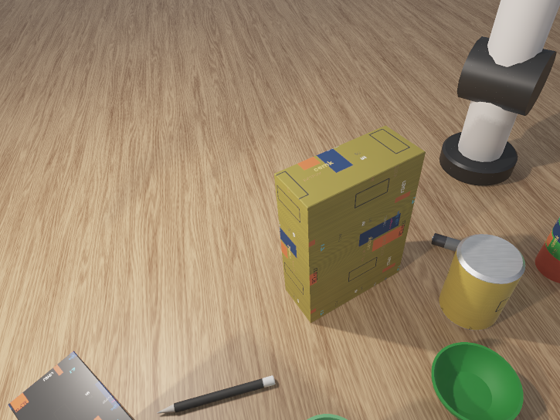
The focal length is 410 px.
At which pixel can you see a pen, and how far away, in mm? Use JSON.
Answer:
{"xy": [219, 394], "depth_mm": 485}

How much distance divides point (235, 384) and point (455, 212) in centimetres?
44.1

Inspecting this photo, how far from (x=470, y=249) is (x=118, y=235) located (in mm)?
542

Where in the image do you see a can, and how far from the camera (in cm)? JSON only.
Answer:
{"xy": [480, 281], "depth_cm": 46.5}

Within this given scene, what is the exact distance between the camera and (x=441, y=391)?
0.471 m

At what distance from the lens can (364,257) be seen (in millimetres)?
525

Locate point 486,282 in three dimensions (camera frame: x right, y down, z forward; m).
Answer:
(0.230, 0.081, 0.462)

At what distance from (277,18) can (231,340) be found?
3.716 ft

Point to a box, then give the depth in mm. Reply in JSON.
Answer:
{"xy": [346, 218], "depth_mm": 451}

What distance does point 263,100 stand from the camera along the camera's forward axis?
98.5 cm

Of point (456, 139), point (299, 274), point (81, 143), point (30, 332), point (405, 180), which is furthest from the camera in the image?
point (81, 143)

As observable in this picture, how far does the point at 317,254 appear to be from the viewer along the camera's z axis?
0.463 m

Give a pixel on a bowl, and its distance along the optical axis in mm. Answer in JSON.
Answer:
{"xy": [476, 384], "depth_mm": 480}

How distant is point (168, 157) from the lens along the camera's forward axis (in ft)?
2.787

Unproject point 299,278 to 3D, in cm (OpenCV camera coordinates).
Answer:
(2.4, 8.6, 51.8)

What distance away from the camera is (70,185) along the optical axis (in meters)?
0.804

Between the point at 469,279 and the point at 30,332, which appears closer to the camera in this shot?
the point at 469,279

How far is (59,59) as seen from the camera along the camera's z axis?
1244 mm

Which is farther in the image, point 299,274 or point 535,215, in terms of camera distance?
point 535,215

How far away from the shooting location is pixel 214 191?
0.762 metres

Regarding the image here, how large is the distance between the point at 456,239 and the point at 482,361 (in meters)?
0.191
